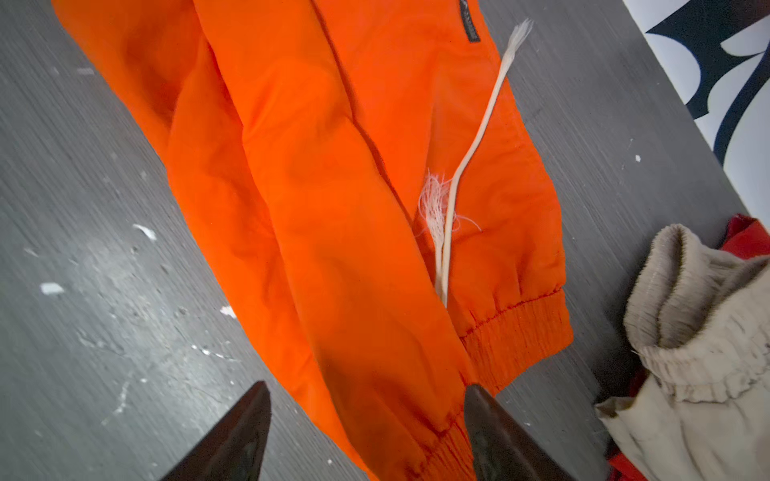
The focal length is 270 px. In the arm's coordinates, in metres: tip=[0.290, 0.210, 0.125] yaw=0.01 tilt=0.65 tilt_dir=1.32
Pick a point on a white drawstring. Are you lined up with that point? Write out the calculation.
White drawstring: pixel (455, 186)
Where the gripper would land if it went straight down: (336, 340)
Gap right in the picture: about 0.092 m
Gap up in the picture: about 0.112 m
Picture right, in the arm's axes = (cos(yaw), sin(yaw)) = (cos(0.01), sin(0.01)) = (1.000, 0.010)
Picture up, in the arm's axes = (-sin(yaw), cos(yaw)) = (-0.010, 1.000)
Move = gap right * picture right + gap up * picture up = 0.092 * (1.000, 0.010) + 0.112 * (-0.010, 1.000) = (0.091, 0.113) m
New position = tip + move = (0.290, 0.210) + (0.091, 0.113) = (0.381, 0.323) m
Length of the move = sqrt(0.091^2 + 0.113^2) = 0.145 m
Lined up (within 0.02 m)? 0.145 >= 0.02, so no
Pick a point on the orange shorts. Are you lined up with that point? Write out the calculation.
Orange shorts: pixel (333, 209)
Where the gripper would land if it went straight down: (336, 340)
Gap right in the picture: about -0.006 m
Gap up in the picture: about 0.084 m
Picture right, in the arm's axes = (cos(yaw), sin(yaw)) = (cos(0.01), sin(0.01)) = (1.000, 0.010)
Picture up, in the arm's axes = (-sin(yaw), cos(yaw)) = (-0.010, 1.000)
Move = gap right * picture right + gap up * picture up = -0.006 * (1.000, 0.010) + 0.084 * (-0.010, 1.000) = (-0.007, 0.084) m
New position = tip + move = (0.290, 0.210) + (-0.007, 0.084) = (0.283, 0.294) m
Length of the move = sqrt((-0.007)^2 + 0.084^2) = 0.084 m
Lined up (within 0.02 m)? 0.084 >= 0.02, so no
